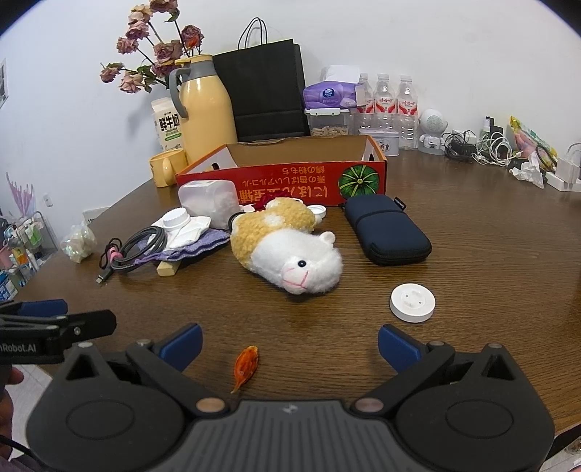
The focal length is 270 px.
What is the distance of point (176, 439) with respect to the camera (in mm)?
42

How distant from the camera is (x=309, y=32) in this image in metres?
0.56

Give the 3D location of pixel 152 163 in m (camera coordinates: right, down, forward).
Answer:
(-0.344, -0.243, 0.574)

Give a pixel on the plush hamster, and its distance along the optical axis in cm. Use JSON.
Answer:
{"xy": [287, 247], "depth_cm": 23.1}

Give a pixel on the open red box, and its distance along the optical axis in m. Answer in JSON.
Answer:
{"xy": [291, 182], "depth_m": 0.377}

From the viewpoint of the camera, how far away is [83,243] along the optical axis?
341 millimetres

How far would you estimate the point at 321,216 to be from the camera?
1.181ft

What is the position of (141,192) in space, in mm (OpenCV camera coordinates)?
(-387, -179, 607)

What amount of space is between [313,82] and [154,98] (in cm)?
57.0

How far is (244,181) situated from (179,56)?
0.49 m

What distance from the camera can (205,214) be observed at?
1.165 feet

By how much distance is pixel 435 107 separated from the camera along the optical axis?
2.038ft

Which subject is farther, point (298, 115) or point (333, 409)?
point (298, 115)

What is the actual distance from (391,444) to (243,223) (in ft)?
0.77

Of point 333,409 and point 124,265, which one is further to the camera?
point 124,265

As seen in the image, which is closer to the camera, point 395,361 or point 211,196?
point 395,361

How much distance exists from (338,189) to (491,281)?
0.782 ft

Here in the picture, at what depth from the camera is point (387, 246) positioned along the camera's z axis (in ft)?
0.84

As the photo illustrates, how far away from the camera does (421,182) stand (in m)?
0.46
